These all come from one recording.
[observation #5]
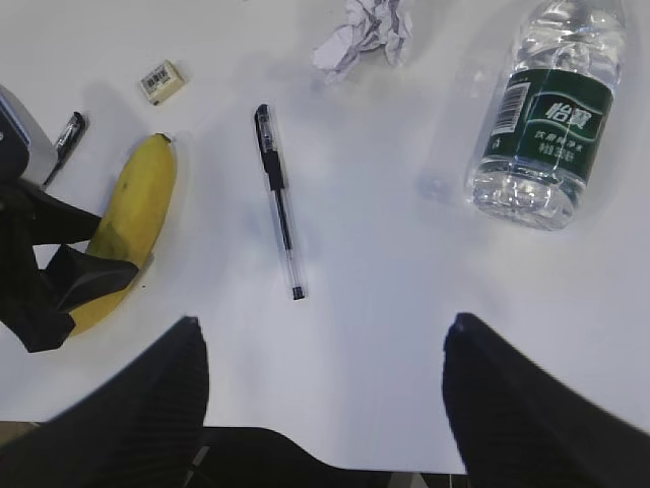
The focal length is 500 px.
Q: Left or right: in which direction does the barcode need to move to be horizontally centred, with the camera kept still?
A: Left
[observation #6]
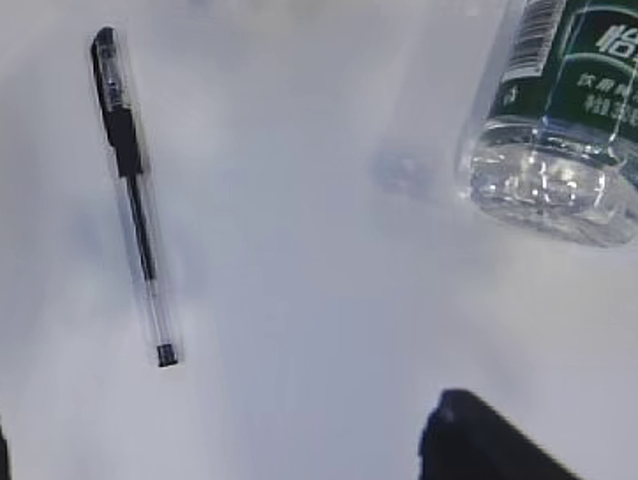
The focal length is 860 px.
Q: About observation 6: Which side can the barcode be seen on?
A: Right
